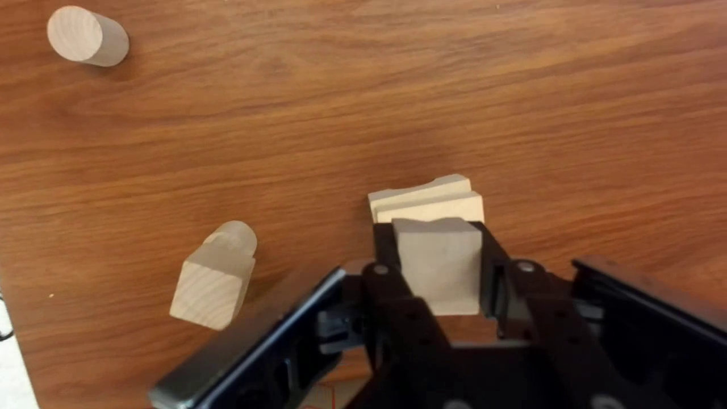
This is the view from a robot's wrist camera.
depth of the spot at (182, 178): 279 millimeters
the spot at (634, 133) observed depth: 282 millimeters
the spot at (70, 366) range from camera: 306 millimeters
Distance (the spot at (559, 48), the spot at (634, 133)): 79 millimeters
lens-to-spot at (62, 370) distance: 306 millimeters
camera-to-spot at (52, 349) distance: 302 millimeters
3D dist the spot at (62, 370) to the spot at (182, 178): 173 millimeters
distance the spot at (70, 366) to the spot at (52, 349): 18 millimeters
